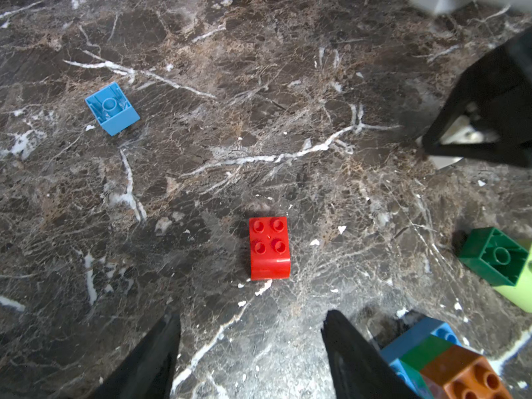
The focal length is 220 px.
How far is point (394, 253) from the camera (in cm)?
20.1
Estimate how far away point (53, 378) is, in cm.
17.0
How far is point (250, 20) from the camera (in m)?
0.26
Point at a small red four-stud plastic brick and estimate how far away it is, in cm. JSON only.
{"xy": [268, 247], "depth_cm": 18.0}
